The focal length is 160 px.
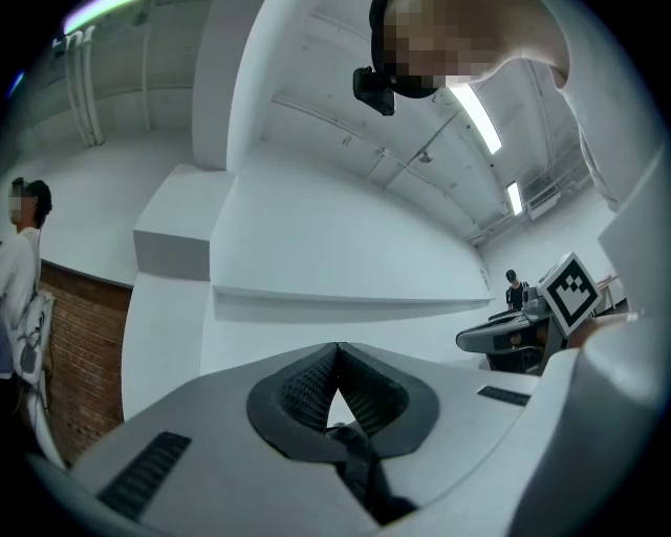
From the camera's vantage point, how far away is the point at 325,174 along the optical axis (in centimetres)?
164.6

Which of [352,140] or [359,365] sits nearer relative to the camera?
[359,365]

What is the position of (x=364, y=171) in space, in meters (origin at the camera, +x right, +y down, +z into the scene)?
(0.399, -1.343, 1.993)

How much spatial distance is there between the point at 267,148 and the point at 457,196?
3319 mm

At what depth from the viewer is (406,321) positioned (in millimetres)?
1398

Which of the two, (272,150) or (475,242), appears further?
(475,242)

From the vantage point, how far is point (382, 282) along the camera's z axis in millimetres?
1268

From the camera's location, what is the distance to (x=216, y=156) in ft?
2.274

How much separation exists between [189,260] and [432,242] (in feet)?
9.000

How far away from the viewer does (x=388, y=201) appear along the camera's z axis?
2.084 metres

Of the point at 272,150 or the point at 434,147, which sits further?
the point at 434,147

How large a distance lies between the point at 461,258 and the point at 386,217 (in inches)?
85.02

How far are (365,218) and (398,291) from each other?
31.50 inches

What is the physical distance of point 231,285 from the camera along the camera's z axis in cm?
73.1

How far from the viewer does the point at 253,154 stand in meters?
1.249

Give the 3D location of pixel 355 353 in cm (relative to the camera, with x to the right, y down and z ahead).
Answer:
(1.3, 5.4, 9.2)

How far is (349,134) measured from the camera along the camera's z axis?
153.2cm
